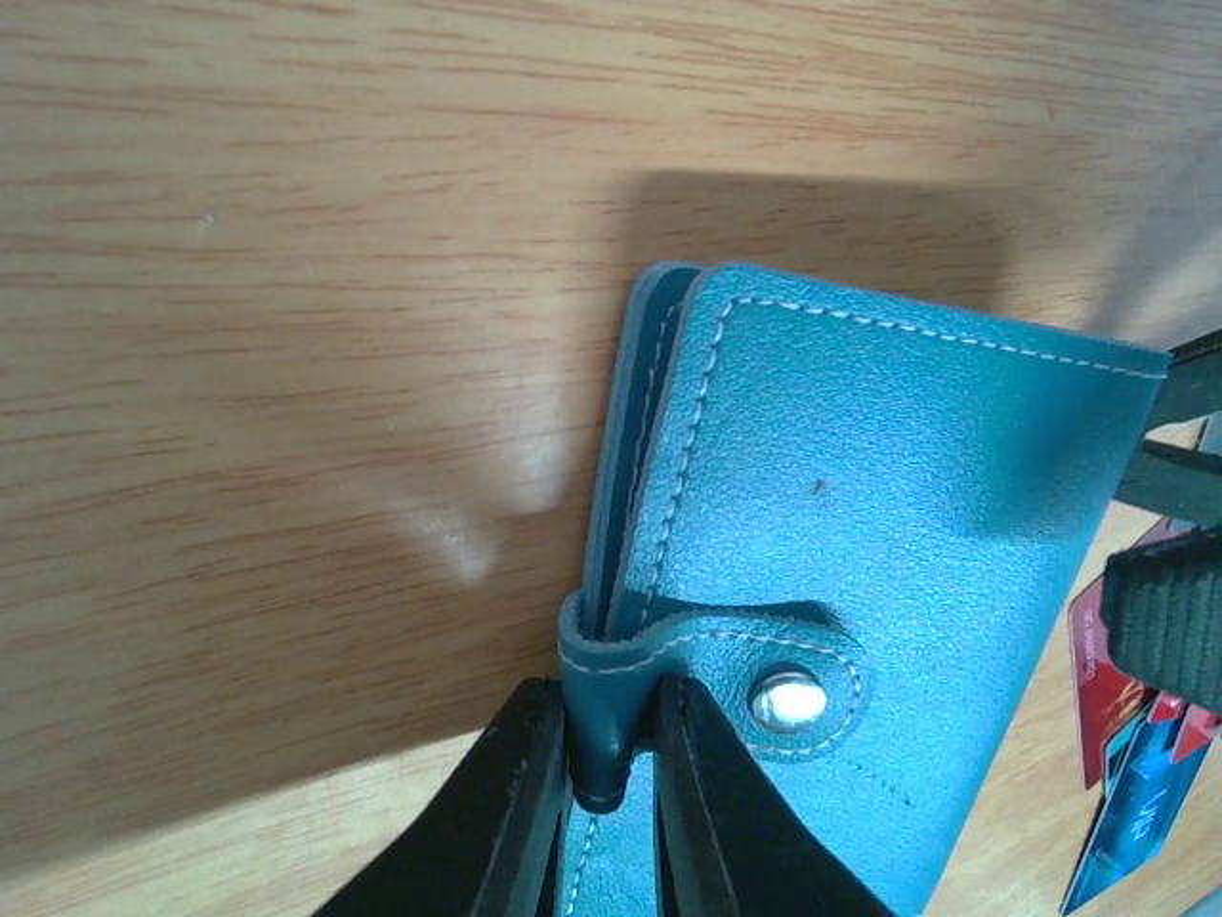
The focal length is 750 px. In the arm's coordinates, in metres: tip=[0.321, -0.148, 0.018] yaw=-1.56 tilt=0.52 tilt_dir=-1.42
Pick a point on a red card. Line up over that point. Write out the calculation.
Red card: at (1110, 696)
Spot straight below the gripper: (609, 717)
Gap right in the picture ≈ 0.154 m
Gap up in the picture ≈ -0.063 m (as if seen from straight overhead; perspective puts the point's pixel above the landing spot)
Picture right, in the arm's axes = (cos(yaw), sin(yaw)) = (cos(-1.56), sin(-1.56)) = (0.011, -1.000)
Picture up, in the arm's axes = (-sin(yaw), cos(yaw)) = (1.000, 0.011)
Move = gap right × picture right + gap up × picture up = 0.154 × (0.011, -1.000) + (-0.063) × (1.000, 0.011) = (-0.061, -0.155) m
New position = tip + move = (0.321, -0.148) + (-0.061, -0.155) = (0.260, -0.303) m
Distance to move = √((-0.061)² + (-0.155)²) = 0.167 m
Lined up to begin with (within 0.02 m)? 0.167 ≥ 0.02, so no
